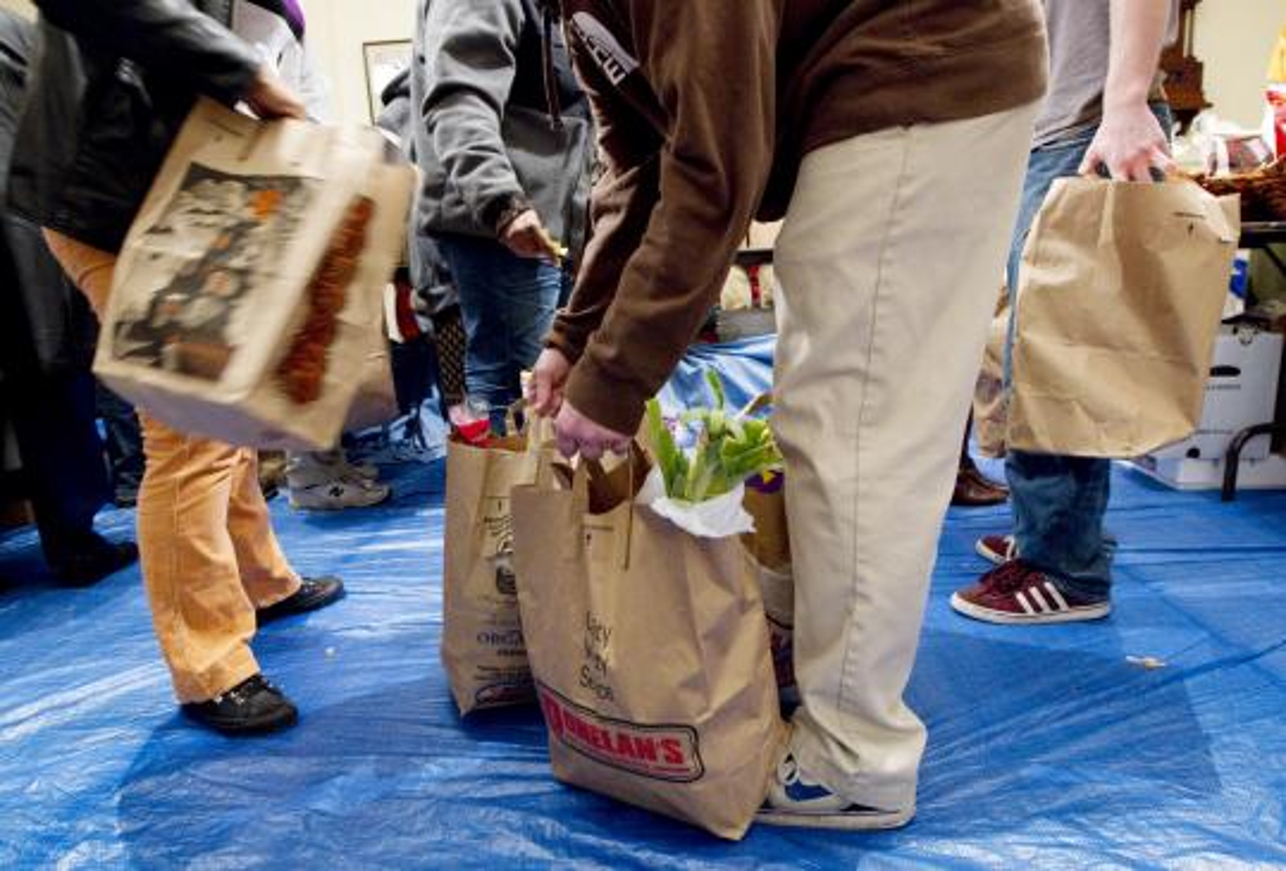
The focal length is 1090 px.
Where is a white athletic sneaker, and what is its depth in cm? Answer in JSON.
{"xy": [819, 805], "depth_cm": 138.6}
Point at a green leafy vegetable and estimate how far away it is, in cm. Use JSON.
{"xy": [712, 449], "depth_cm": 137.3}
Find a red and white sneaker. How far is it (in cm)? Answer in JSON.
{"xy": [1024, 597], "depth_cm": 195.5}
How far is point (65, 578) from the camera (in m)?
2.420
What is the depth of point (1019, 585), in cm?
197.7
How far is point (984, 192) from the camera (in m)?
1.209
